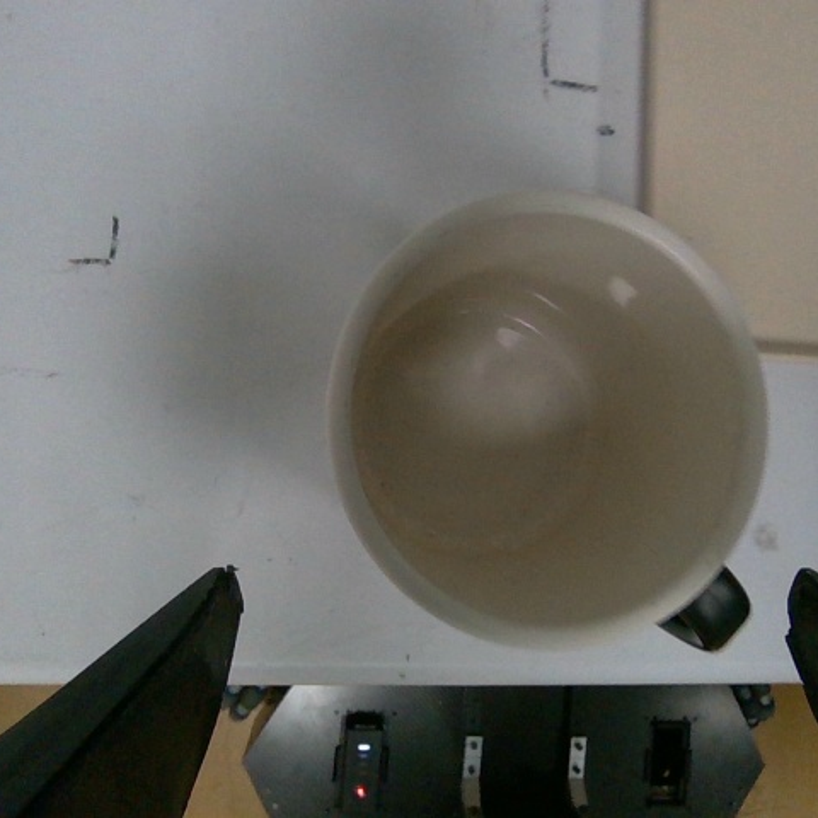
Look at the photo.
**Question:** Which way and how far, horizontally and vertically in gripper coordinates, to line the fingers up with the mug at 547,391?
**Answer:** Right 2.7 centimetres and down 3.4 centimetres.

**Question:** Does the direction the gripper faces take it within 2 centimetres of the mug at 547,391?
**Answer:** No.

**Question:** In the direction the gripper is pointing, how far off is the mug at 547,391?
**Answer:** 11.9 centimetres.

